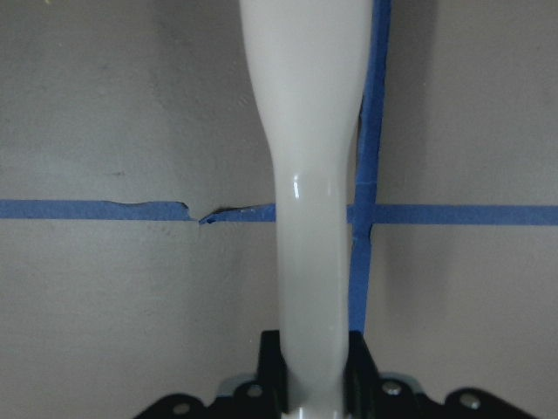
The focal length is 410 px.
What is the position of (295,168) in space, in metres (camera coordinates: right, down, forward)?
(0.004, -0.012, 0.118)

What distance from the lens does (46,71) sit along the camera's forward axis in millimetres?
173

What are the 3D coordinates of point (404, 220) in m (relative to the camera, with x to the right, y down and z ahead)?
(0.059, 0.004, 0.191)

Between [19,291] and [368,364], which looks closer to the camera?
[368,364]

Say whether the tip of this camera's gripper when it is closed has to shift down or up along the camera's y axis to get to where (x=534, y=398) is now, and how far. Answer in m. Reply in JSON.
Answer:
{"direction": "down", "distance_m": 0.049}

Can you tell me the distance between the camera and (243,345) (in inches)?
8.82

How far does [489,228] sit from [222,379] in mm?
165

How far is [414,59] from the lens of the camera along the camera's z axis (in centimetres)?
16.5

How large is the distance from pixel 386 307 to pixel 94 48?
183 mm

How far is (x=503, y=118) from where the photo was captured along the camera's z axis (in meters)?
0.172

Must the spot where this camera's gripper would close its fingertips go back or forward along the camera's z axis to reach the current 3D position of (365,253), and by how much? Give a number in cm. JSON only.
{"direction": "forward", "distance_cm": 3.8}

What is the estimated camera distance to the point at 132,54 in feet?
0.555

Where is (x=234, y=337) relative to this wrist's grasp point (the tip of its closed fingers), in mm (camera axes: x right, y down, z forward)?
(-37, 11, 62)

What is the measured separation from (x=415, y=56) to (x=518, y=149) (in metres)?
0.062

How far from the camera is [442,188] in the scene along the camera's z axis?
18.5 centimetres

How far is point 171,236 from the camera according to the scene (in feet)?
0.658

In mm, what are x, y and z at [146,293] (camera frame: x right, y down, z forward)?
(-70, 44, 214)

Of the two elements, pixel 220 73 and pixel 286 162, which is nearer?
pixel 286 162

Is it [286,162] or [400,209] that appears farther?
[400,209]

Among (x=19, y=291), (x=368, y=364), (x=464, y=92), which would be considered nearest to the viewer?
(x=368, y=364)

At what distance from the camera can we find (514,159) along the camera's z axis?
178 mm

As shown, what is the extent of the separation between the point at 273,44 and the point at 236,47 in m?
0.059

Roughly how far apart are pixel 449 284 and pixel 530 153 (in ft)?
0.235

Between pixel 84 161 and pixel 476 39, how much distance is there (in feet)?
0.582

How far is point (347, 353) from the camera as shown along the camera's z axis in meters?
0.135

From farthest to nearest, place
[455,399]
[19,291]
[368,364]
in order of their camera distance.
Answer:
[19,291], [368,364], [455,399]

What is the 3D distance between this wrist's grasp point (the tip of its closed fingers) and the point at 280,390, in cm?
3.1
